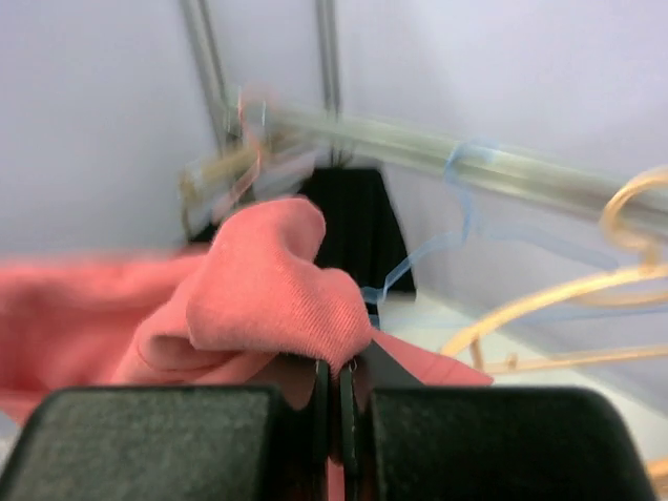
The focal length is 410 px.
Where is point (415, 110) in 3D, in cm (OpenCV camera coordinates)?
(16.3, -27.9, 82.1)

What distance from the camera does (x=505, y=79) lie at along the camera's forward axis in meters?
0.664

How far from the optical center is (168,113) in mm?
702

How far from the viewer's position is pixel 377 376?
8.0cm

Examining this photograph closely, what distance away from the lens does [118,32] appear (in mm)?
600

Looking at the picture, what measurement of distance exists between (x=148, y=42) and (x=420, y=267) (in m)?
0.729

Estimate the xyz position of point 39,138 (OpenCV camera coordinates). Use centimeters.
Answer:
(-42.1, -16.1, 58.8)

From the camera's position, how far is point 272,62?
0.825m

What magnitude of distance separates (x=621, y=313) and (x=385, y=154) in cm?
53.3

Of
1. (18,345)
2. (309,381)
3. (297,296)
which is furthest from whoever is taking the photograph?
(18,345)

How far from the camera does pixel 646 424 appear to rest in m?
0.679

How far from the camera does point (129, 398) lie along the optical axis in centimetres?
3.4

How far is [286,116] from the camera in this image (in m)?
0.601

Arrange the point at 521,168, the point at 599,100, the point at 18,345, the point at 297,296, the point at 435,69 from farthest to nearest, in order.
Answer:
1. the point at 435,69
2. the point at 599,100
3. the point at 521,168
4. the point at 18,345
5. the point at 297,296

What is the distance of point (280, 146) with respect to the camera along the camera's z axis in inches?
26.79

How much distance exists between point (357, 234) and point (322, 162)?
147 mm

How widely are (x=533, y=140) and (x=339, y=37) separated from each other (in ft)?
1.518

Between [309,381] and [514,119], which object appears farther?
[514,119]

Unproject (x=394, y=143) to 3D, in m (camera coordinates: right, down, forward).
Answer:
(0.069, -0.122, 0.467)

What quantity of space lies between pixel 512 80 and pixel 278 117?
38.0 centimetres

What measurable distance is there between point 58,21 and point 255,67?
0.337 meters

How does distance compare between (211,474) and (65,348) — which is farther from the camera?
(65,348)

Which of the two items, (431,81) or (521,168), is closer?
(521,168)
